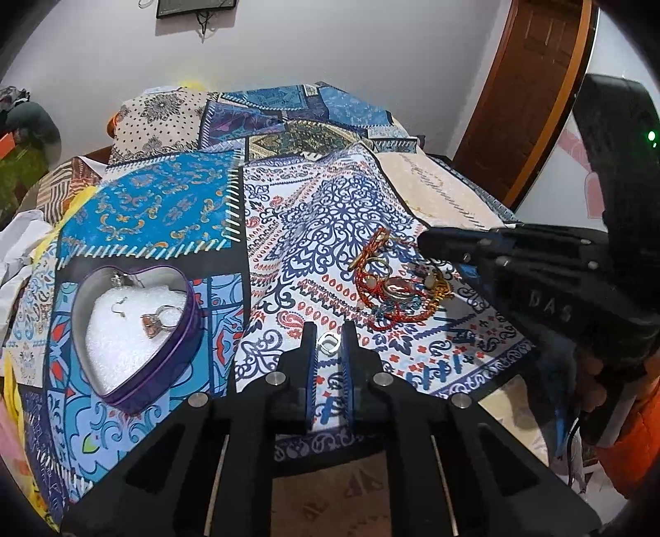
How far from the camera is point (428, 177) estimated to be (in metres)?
0.349

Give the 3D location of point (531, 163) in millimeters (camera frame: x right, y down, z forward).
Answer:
(951, -487, 844)

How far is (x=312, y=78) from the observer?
1.170 meters

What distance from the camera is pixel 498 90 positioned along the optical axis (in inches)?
50.11

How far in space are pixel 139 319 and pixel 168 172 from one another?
0.233 metres

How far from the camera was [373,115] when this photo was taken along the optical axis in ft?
2.110

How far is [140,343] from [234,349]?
2.44 inches

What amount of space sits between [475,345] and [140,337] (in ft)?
0.652

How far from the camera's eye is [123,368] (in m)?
0.102

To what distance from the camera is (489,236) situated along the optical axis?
0.130 metres

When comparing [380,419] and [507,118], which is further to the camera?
[507,118]

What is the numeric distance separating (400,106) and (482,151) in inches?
29.41

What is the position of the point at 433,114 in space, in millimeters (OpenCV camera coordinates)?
(815, -1201, 1626)

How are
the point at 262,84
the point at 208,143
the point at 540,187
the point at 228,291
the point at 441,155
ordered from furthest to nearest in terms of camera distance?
the point at 441,155, the point at 262,84, the point at 540,187, the point at 208,143, the point at 228,291

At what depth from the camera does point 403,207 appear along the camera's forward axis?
0.780 feet

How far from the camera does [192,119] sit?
1.424 feet

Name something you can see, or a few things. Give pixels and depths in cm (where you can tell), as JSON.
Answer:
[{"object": "small silver ring", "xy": [329, 344]}, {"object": "pink-stoned ring", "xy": [156, 322]}, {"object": "patterned cloth", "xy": [330, 215], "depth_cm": 19.1}]

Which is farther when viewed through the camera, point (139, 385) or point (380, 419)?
point (139, 385)
